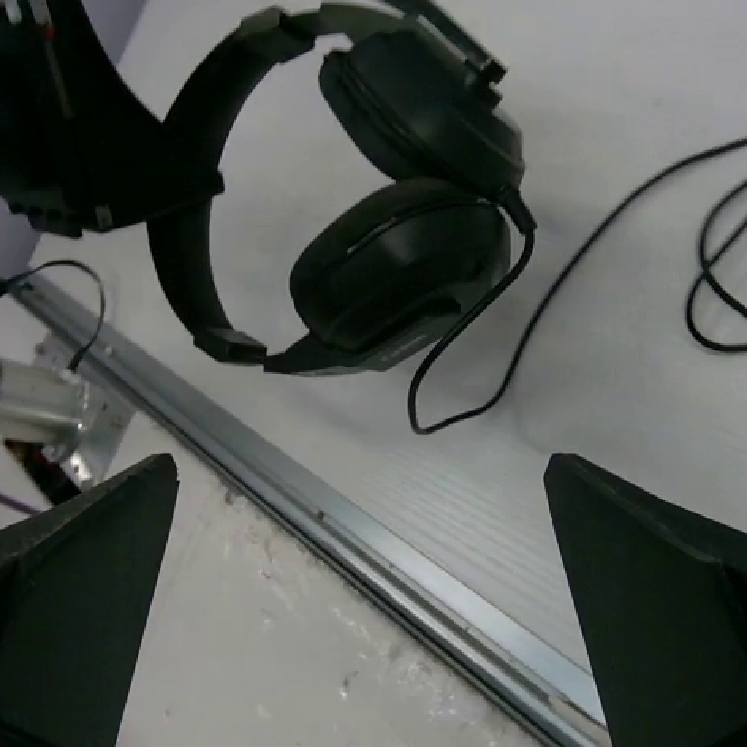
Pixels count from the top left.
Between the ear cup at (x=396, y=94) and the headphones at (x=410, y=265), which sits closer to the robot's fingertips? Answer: the headphones
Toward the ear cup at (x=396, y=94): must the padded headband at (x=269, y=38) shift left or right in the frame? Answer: right
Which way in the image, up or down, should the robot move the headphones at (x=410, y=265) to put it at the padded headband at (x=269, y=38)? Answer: up
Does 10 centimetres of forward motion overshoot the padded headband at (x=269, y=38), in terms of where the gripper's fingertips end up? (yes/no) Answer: no
